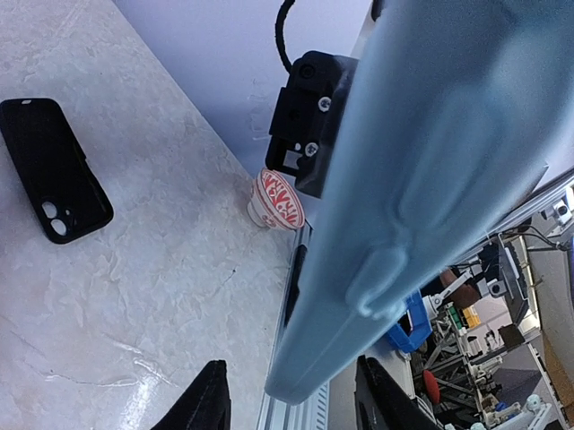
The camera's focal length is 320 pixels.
In terms of distance to the camera, between pixel (131, 408) and pixel (162, 296) the larger belongs to pixel (162, 296).
The depth of pixel (240, 281) is 403 millimeters.
The photo places pixel (431, 338) at a depth of 3446 millimeters.
For pixel (207, 374) versus pixel (104, 211), closer to the camera is pixel (207, 374).
A string stretched from pixel (104, 211) to pixel (431, 338) would measure 4032 millimeters.
The actual distance between pixel (162, 296) and pixel (207, 374) is close to 226 millimeters.
Relative to the camera, pixel (551, 203) sits at a depth of 603 millimeters.
